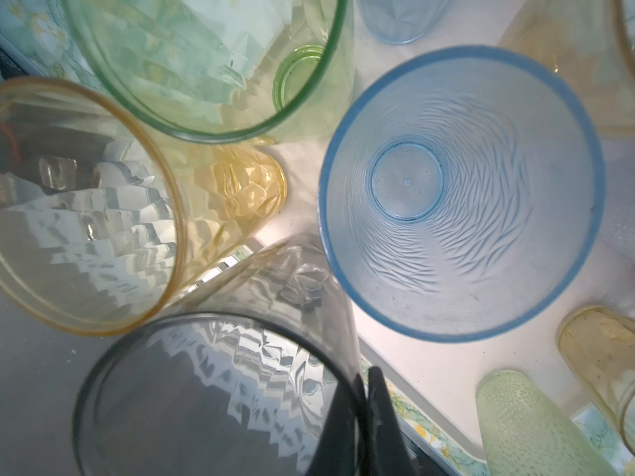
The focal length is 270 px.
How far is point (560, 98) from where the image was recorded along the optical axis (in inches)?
2.43

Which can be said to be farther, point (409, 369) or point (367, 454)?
point (409, 369)

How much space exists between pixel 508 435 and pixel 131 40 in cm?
28.2

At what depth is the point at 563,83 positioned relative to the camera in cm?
6.0

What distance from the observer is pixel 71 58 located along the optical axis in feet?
0.816

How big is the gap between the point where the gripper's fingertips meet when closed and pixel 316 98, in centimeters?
9.2

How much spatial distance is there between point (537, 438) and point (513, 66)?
0.210 meters

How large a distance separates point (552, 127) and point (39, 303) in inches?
7.25

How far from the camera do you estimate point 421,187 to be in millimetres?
203

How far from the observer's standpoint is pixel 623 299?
18.6cm

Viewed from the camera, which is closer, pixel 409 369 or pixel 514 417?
pixel 514 417

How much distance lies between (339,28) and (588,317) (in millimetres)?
264

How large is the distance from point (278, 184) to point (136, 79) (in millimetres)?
121

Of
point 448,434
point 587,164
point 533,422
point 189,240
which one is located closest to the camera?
point 587,164

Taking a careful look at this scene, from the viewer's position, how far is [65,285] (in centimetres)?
11.8

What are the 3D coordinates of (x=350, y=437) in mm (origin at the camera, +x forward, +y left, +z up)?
(65, -8, -45)

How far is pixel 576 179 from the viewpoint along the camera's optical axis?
0.225ft

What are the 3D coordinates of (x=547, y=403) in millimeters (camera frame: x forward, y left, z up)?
(178, -171, -116)

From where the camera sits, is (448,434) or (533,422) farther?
(448,434)

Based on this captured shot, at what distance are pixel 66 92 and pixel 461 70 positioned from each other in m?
0.120

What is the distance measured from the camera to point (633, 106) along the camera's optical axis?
0.062 m

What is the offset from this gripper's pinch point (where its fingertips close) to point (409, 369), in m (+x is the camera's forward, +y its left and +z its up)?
(0.148, -0.074, -0.067)

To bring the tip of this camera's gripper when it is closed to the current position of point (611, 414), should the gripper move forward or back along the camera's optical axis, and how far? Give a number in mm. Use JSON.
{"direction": "forward", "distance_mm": 47}

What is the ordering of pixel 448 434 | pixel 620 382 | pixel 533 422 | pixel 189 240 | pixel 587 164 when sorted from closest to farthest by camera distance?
pixel 587 164 < pixel 189 240 < pixel 620 382 < pixel 533 422 < pixel 448 434

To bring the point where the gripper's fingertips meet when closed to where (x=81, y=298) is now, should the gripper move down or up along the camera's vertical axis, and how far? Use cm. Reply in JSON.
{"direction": "up", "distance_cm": 2.7}

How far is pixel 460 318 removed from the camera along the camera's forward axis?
89 mm

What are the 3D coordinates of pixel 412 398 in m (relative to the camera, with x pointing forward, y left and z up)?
(0.246, -0.091, -0.143)
